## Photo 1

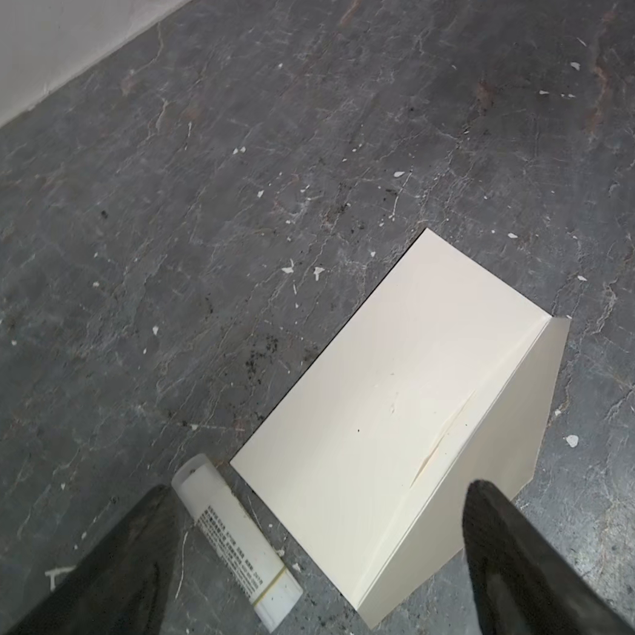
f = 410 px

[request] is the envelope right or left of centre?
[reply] right
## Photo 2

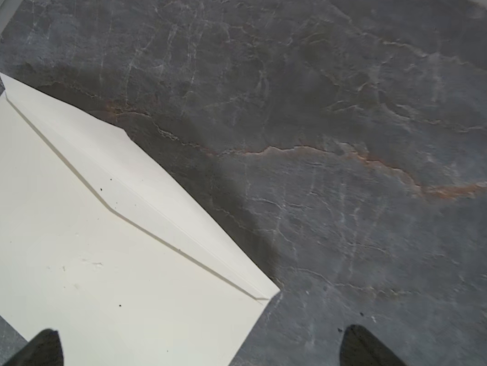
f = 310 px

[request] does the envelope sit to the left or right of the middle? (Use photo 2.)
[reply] left
